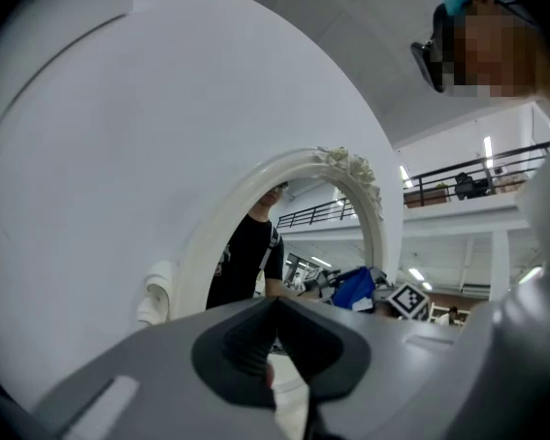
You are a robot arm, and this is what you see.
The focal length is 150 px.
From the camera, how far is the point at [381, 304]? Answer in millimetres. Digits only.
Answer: 245
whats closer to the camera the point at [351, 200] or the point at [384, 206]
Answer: point at [351, 200]
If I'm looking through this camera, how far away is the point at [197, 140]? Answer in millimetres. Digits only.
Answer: 225
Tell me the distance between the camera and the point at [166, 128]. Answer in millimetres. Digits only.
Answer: 201
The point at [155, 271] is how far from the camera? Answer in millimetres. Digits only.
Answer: 163
